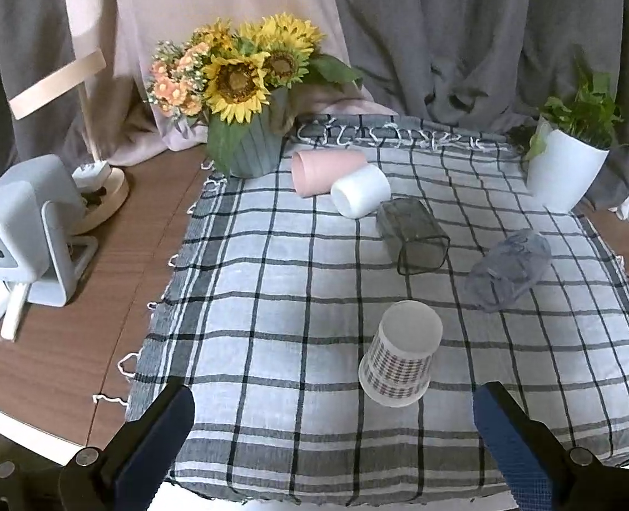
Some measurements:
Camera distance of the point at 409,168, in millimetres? Roughly 585 mm.
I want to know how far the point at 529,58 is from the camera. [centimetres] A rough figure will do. 50 cm from the camera.
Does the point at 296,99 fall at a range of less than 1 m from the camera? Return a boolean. true
